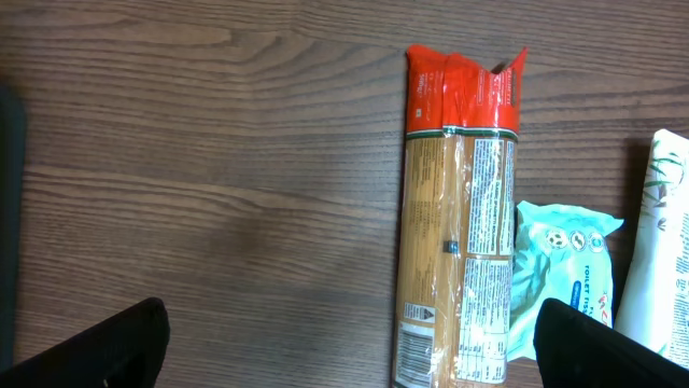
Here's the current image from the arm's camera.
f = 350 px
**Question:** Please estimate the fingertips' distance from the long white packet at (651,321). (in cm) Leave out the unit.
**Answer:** 25.0

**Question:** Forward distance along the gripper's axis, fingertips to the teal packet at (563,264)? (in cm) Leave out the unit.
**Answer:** 12.4

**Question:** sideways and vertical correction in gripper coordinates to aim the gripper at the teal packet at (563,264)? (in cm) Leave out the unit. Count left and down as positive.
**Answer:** -15.2, 7.6

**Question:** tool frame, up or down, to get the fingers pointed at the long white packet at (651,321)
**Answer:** down

